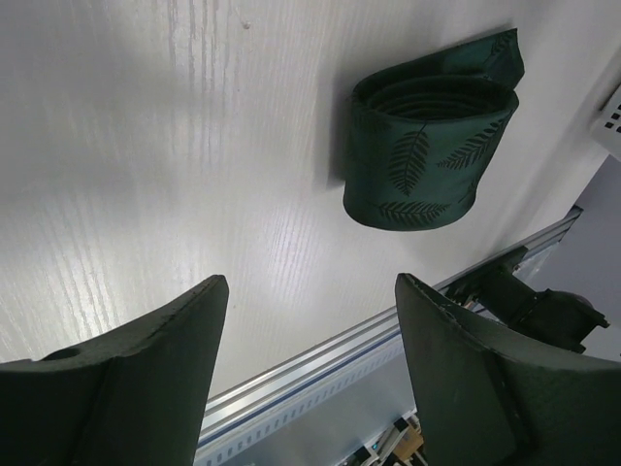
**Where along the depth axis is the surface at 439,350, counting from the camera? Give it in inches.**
Approximately 3.9 inches.

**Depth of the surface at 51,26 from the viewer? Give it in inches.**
The depth is 4.4 inches.

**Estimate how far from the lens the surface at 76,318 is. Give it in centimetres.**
Close to 17.5 centimetres.

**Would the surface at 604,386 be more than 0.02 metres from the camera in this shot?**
Yes

